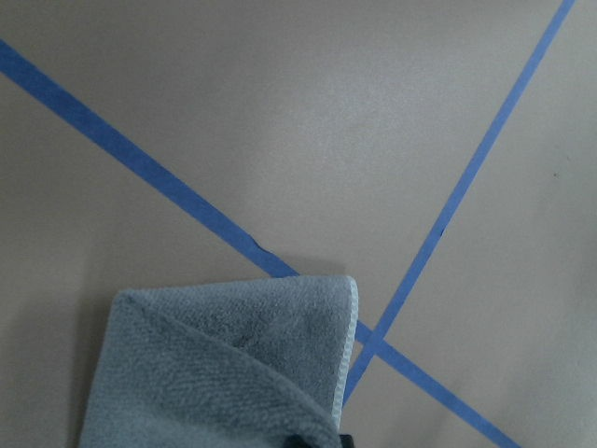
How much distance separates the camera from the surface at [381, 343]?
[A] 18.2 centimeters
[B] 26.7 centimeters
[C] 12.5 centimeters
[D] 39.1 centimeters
B
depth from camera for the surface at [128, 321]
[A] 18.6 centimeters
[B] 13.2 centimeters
A
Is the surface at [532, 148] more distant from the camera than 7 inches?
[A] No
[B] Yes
B
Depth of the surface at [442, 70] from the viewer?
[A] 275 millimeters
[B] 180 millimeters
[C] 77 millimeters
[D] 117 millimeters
A
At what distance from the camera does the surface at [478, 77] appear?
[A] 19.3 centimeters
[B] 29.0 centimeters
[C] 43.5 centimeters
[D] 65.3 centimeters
B
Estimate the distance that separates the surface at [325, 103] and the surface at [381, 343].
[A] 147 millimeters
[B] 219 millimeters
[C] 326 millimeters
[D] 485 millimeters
A
